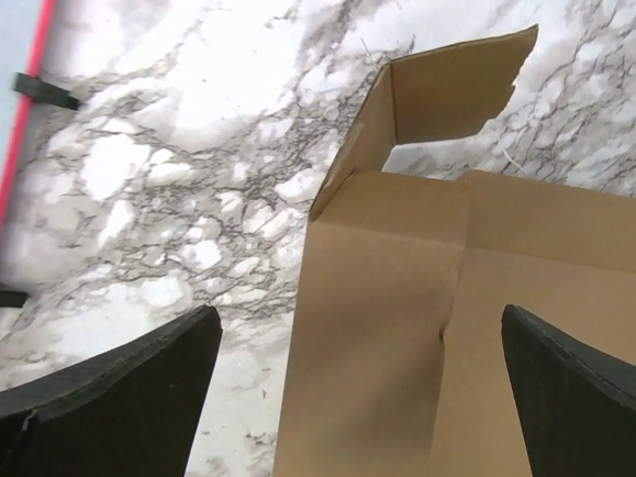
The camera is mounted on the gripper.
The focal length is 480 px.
From the fingertips, how far forward (along the gripper axis) is the black clip at column 49, row 95, in cm? Reply in plain English.
The black clip at column 49, row 95 is 21.9 cm ahead.
Please check if the fingers are aligned to the cardboard at column 431, row 250 within 4 cm. Write 1 for yes and 0 for no.
1
Compared with the jaws, is the black clip at column 49, row 95 on the left or the right? Reply in plain English.
Left, no doubt.
Along the approach direction, how far must the gripper still advance to reach the cardboard at column 431, row 250, in cm? Reply in plain English.
3.1 cm more.
